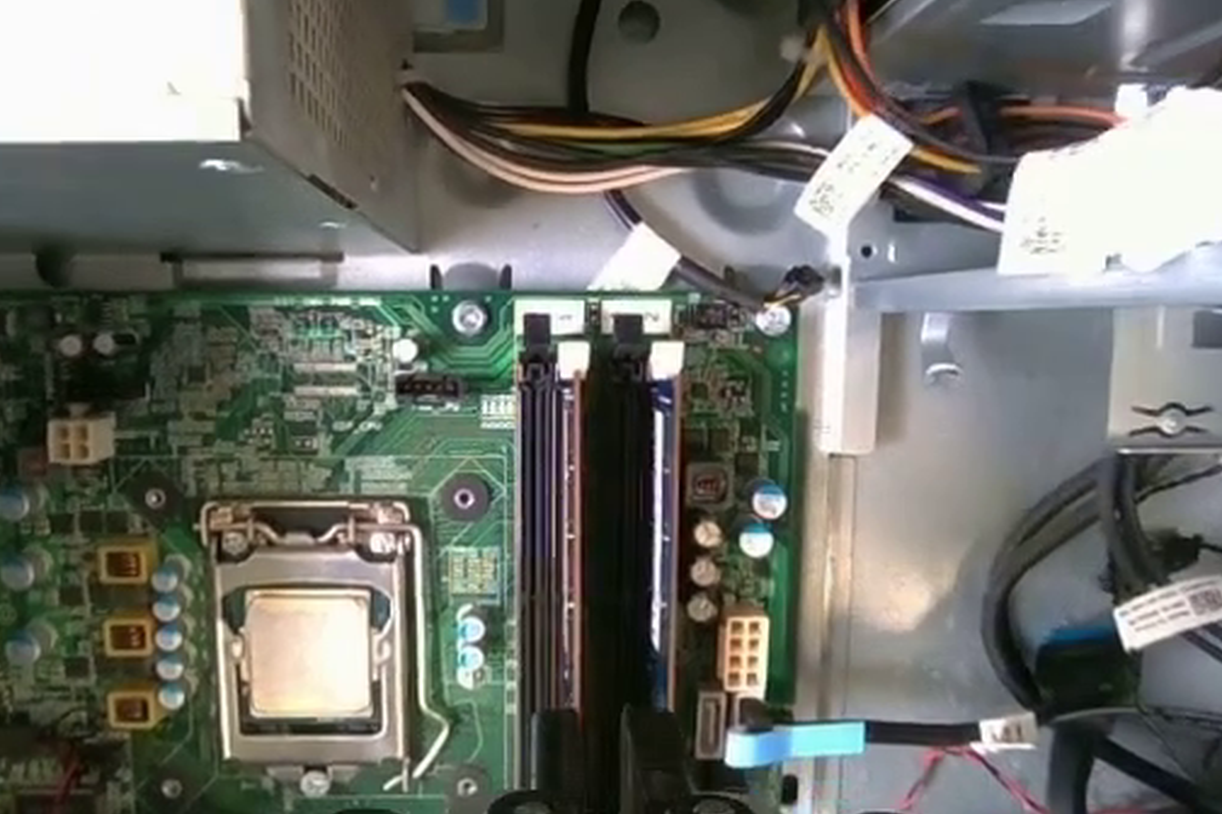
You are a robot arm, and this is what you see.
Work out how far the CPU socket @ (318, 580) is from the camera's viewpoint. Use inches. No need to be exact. About 9 inches from the camera.
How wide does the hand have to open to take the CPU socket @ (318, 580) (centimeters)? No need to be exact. Close to 5 centimeters.
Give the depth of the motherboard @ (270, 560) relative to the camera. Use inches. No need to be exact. Close to 9 inches.
